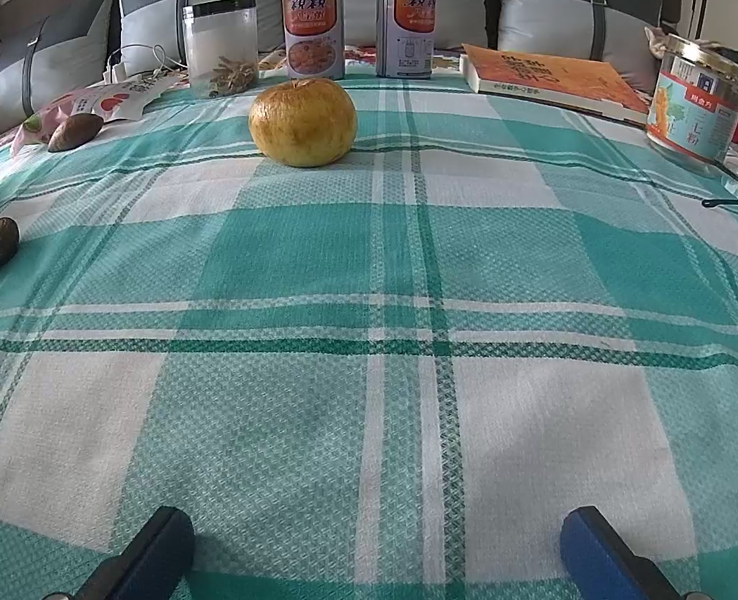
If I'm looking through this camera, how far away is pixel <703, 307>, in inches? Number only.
6.5

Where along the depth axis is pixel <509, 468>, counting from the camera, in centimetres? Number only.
11.1

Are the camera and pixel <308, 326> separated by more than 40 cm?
No.

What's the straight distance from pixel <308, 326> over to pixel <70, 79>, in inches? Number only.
59.5

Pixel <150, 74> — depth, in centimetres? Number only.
104.2

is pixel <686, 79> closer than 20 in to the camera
Yes.

